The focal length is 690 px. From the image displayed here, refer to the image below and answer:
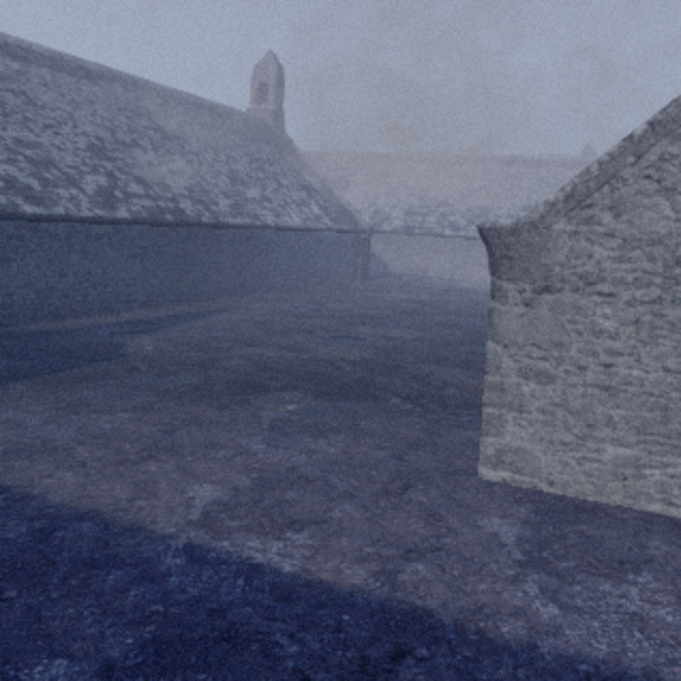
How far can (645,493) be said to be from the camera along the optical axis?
869cm

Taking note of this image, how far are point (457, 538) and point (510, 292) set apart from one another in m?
3.07

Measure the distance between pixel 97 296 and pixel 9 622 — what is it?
615 inches

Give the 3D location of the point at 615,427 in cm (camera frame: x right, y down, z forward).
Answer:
(334, 97, 868)

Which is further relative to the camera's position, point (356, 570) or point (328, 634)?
point (356, 570)

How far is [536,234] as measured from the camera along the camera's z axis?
8.59 meters

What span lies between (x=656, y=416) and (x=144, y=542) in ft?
19.4

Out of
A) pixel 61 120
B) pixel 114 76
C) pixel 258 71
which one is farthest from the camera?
pixel 258 71

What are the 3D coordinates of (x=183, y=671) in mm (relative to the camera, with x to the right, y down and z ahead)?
(-1102, 2233, 5269)

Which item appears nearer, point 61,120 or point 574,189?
point 574,189

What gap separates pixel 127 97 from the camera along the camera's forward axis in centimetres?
2695

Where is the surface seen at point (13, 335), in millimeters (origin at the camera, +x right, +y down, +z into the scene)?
(-7832, -249, 16582)

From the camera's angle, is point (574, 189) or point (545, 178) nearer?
point (574, 189)

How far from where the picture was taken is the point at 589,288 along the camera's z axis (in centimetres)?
851

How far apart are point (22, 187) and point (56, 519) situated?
1307 cm

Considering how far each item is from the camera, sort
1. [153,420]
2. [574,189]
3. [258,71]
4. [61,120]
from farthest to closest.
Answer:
[258,71] → [61,120] → [153,420] → [574,189]

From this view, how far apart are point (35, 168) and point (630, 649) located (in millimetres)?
18339

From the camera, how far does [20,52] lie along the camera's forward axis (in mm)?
22920

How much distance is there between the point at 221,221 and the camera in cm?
2519

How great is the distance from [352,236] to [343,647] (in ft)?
107

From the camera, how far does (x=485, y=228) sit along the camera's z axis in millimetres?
8859

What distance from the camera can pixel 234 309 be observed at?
2366 centimetres

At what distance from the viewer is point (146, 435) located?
398 inches
